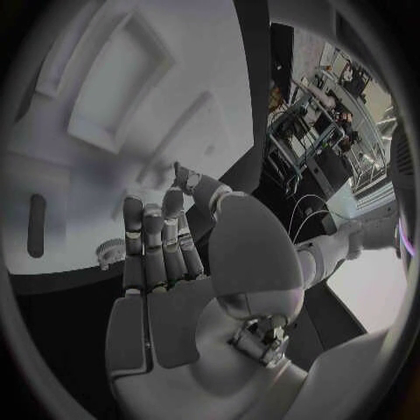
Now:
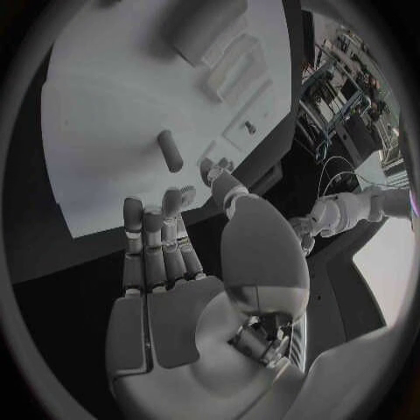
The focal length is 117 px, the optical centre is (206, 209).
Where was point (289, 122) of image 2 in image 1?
[254, 156]
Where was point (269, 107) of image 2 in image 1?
[216, 138]
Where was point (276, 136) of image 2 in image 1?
[236, 175]
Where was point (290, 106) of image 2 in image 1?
[254, 138]
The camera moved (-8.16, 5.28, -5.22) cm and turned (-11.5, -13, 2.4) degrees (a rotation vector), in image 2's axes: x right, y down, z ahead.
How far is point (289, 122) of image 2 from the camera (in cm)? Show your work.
Same point in image 1: (254, 156)
Lens distortion: too large to triangulate
Estimated depth ≈ 27.6 cm
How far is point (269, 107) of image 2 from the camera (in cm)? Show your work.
Same point in image 1: (216, 138)
Lens distortion: too large to triangulate
Estimated depth ≈ 17.5 cm
